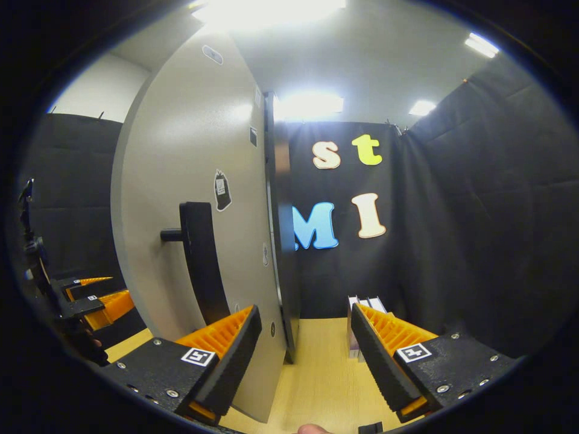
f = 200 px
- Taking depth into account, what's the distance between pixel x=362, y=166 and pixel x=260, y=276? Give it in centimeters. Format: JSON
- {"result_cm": 109.3}
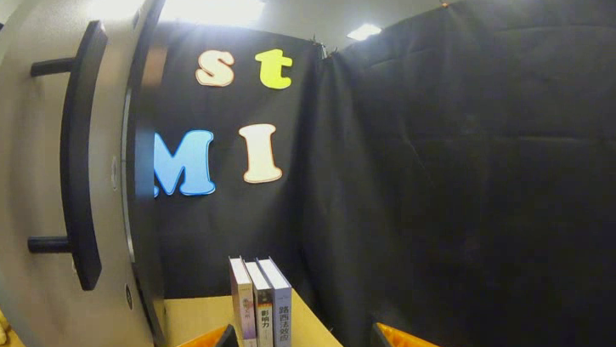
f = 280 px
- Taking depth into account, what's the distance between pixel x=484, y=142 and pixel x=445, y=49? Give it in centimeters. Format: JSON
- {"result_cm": 41.2}
